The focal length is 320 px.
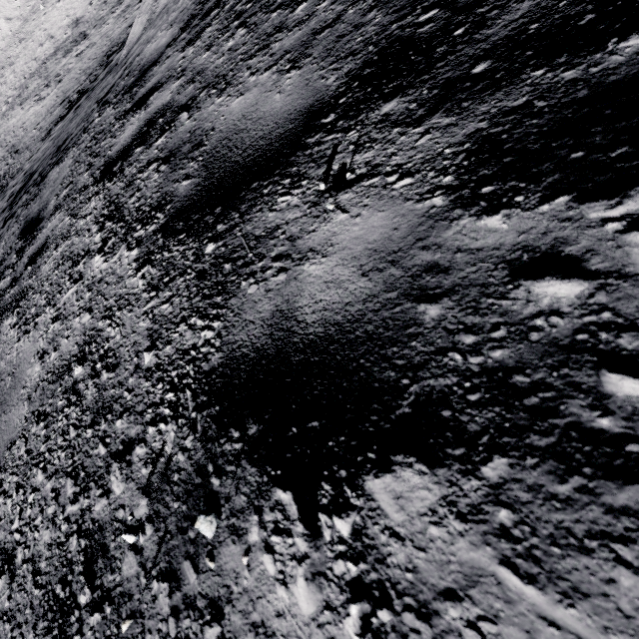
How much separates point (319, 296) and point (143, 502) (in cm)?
81

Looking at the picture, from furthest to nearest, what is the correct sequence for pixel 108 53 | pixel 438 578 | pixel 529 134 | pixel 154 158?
pixel 108 53
pixel 154 158
pixel 529 134
pixel 438 578

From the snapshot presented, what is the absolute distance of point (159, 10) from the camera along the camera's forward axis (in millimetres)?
6250

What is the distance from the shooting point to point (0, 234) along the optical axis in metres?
6.36

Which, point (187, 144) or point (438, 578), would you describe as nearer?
point (438, 578)

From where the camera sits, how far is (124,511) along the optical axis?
98 centimetres

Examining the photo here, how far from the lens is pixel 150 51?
449 centimetres

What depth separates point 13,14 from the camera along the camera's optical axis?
4600 centimetres

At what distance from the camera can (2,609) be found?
1.11m

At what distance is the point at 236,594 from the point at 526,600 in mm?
537

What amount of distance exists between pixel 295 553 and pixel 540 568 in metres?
0.41

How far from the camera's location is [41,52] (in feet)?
126

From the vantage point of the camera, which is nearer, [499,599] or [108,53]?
[499,599]

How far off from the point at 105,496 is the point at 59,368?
104cm

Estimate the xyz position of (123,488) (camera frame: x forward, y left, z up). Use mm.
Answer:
(1025, 630, -543)

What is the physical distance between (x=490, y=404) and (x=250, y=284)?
822 millimetres

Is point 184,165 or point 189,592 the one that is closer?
point 189,592

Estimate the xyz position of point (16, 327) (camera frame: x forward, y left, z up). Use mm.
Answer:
(2607, 2473, -69)

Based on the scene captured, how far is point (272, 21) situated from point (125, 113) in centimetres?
239

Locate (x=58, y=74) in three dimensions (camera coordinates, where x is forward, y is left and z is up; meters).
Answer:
(31.84, 26.02, 24.43)

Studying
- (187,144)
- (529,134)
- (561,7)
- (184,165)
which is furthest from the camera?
(187,144)

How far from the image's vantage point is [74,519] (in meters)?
1.10

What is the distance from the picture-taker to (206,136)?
6.40 feet
